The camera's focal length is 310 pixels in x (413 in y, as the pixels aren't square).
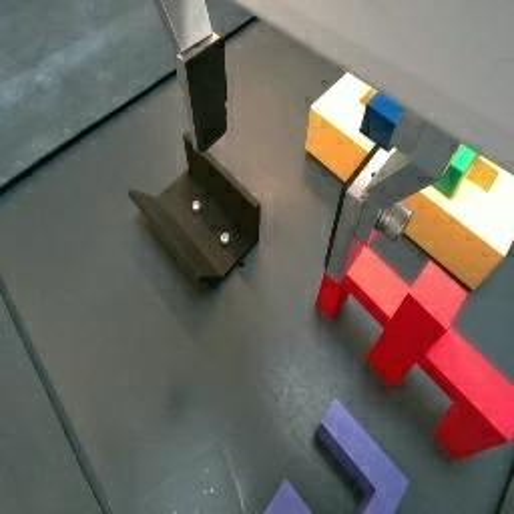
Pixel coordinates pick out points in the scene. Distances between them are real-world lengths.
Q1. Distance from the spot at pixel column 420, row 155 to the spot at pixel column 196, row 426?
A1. 25.0 cm

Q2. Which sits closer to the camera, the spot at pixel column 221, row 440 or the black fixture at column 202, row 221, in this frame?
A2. The spot at pixel column 221, row 440

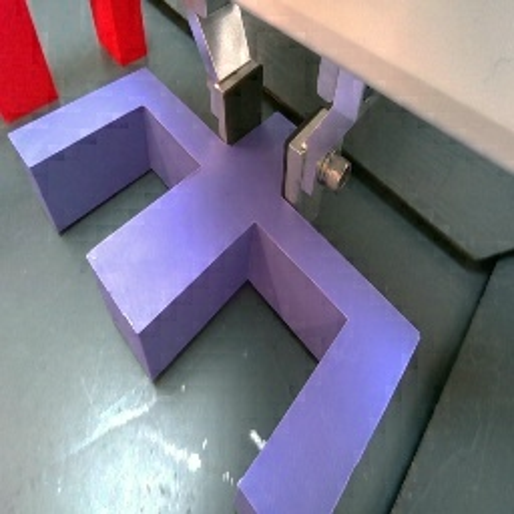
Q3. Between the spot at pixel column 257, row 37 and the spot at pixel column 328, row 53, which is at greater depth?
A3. The spot at pixel column 257, row 37

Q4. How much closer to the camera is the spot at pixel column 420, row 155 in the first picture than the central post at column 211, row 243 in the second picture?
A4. 2.9 cm

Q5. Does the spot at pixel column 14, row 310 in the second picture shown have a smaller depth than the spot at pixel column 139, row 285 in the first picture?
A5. Yes

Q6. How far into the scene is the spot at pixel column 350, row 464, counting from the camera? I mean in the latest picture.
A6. 8.6 cm

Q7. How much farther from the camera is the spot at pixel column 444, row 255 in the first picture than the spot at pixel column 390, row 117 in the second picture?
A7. 16.8 cm

